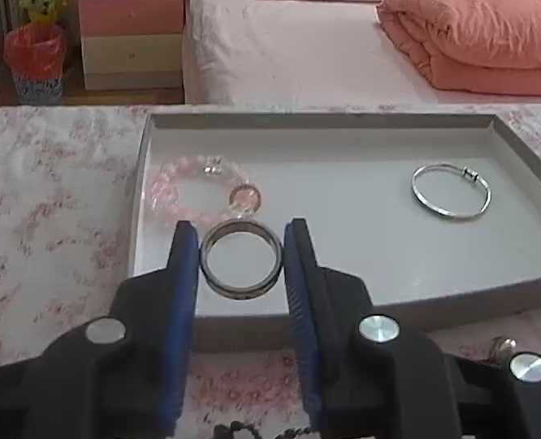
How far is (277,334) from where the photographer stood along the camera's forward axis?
0.26m

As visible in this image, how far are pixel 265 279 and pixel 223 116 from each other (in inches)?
11.67

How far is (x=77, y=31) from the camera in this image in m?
1.93

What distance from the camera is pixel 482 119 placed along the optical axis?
44.9 cm

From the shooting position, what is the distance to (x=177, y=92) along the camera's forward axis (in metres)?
2.01

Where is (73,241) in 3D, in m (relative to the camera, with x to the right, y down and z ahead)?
(-0.133, 0.019, 0.323)

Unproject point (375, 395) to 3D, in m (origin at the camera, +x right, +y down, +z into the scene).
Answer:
(0.016, 0.028, 0.074)

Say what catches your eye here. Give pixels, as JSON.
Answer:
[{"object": "ring", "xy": [240, 269]}]

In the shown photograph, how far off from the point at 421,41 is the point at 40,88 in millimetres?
1461

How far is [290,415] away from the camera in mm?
246

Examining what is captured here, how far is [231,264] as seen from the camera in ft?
0.43

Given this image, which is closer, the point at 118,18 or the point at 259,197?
the point at 259,197

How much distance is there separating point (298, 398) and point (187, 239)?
0.17 m

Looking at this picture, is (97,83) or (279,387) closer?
(279,387)

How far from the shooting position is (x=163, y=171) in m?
0.38

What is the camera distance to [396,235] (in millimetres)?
357

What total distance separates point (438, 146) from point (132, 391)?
424 mm

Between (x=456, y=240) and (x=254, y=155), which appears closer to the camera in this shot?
(x=456, y=240)
